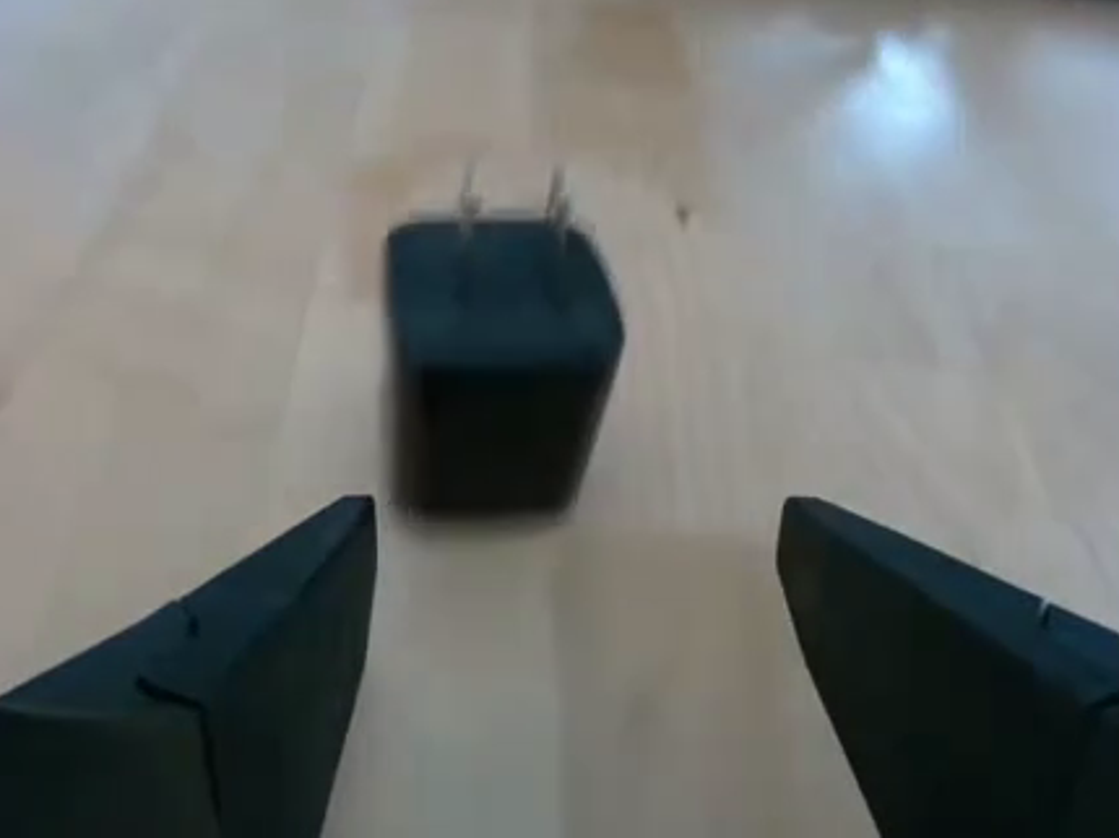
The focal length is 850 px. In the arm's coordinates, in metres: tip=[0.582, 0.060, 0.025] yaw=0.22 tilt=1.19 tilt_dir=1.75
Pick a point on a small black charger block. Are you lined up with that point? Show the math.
Small black charger block: at (506, 329)
Going straight down, the gripper lands at: (554, 616)
Offset right in the picture ≈ -0.011 m
Offset up in the picture ≈ 0.016 m
Picture right, in the arm's axes = (cos(yaw), sin(yaw)) = (cos(0.22), sin(0.22)) = (0.976, 0.218)
Picture up, in the arm's axes = (-sin(yaw), cos(yaw)) = (-0.218, 0.976)
Move = offset right · picture right + offset up · picture up = -0.011 · (0.976, 0.218) + 0.016 · (-0.218, 0.976) = (-0.014, 0.013) m
Target = tip + move = (0.582, 0.060) + (-0.014, 0.013) = (0.568, 0.073) m
Distance to move = √((-0.014)² + 0.013²) = 0.019 m
Lined up (within 0.02 m)? 0.019 < 0.02, so yes
